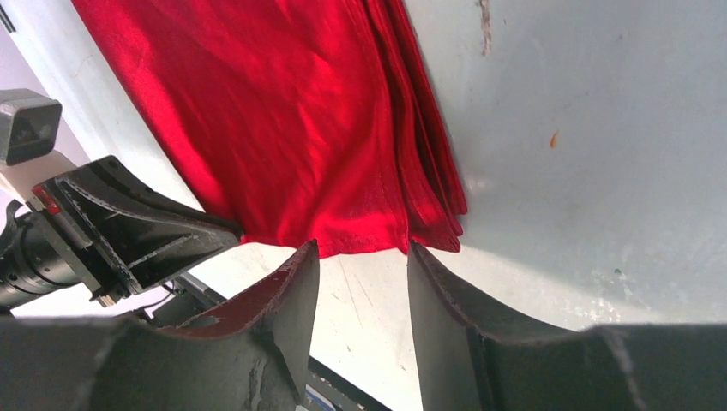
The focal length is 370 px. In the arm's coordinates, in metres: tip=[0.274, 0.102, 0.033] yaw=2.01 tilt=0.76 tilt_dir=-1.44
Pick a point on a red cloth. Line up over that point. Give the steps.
Red cloth: pixel (276, 86)
Where the gripper would land: (394, 222)
Offset right in the image ≈ -0.075 m
Offset up in the image ≈ 0.041 m
Image right, in the arm's axes = (cos(yaw), sin(yaw)) = (cos(2.01), sin(2.01)) = (-0.425, 0.905)
Image up, in the arm's axes = (-sin(yaw), cos(yaw)) = (-0.905, -0.425)
Move = offset right × image right + offset up × image up = -0.075 × (-0.425, 0.905) + 0.041 × (-0.905, -0.425) = (-0.005, -0.085) m
New position = tip + move = (0.274, 0.102) + (-0.005, -0.085) = (0.269, 0.017) m
Distance to move = √((-0.005)² + (-0.085)²) = 0.085 m
Lined up to begin with (within 0.02 m)? 0.085 ≥ 0.02, so no
